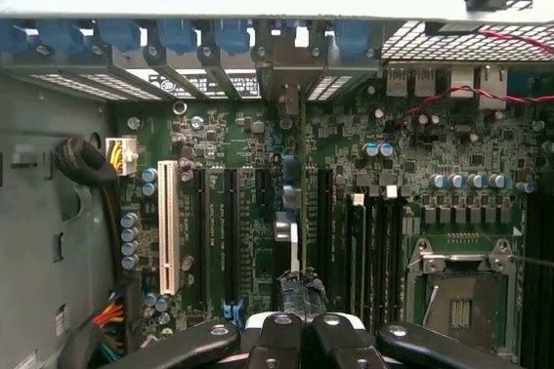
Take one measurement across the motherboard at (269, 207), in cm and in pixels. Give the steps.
True span ≈ 27.5 cm
Endpoints: (121, 198), (525, 224)
Span in the image = √((525 - 121)² + (224 - 198)²) = 405 px
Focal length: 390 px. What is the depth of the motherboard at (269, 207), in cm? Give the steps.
Distance = focal length · true span / span in the image = 390 · 27.5 / 405 = 26.5 cm
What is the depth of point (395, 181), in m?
0.258
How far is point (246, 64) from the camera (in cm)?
15.4
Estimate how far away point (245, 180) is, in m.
0.257
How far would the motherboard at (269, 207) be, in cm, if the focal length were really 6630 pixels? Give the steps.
Distance = focal length · true span / span in the image = 6630 · 27.5 / 405 = 450.2 cm
